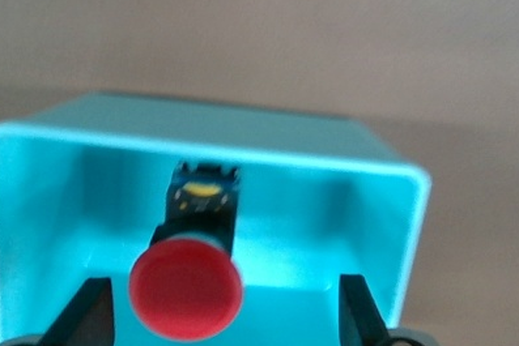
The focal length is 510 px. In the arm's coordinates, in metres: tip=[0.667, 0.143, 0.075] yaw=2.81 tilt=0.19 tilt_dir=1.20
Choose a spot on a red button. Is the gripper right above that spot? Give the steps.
Red button: pixel (186, 289)
Where the gripper would land: (227, 293)
Offset right in the picture ≈ -0.013 m
Offset up in the picture ≈ 0.002 m
Picture right, in the arm's axes = (cos(yaw), sin(yaw)) = (cos(2.81), sin(2.81)) = (-0.946, 0.326)
Picture up, in the arm's axes = (-sin(yaw), cos(yaw)) = (-0.326, -0.946)
Move = offset right × picture right + offset up × picture up = -0.013 × (-0.946, 0.326) + 0.002 × (-0.326, -0.946) = (0.012, -0.006) m
Target = tip + move = (0.667, 0.143) + (0.012, -0.006) = (0.679, 0.137) m
Distance to move = √(0.012² + (-0.006)²) = 0.013 m
Lined up (within 0.02 m)? 0.013 < 0.02, so yes
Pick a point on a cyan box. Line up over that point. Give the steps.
Cyan box: pixel (79, 171)
Where the gripper would land: (227, 293)
Offset right in the picture ≈ -0.073 m
Offset up in the picture ≈ 0.012 m
Picture right, in the arm's axes = (cos(yaw), sin(yaw)) = (cos(2.81), sin(2.81)) = (-0.946, 0.326)
Picture up, in the arm's axes = (-sin(yaw), cos(yaw)) = (-0.326, -0.946)
Move = offset right × picture right + offset up × picture up = -0.073 × (-0.946, 0.326) + 0.012 × (-0.326, -0.946) = (0.065, -0.035) m
Target = tip + move = (0.667, 0.143) + (0.065, -0.035) = (0.732, 0.108) m
Distance to move = √(0.065² + (-0.035)²) = 0.074 m
Lined up before the move (within 0.02 m)? 0.074 ≥ 0.02, so no
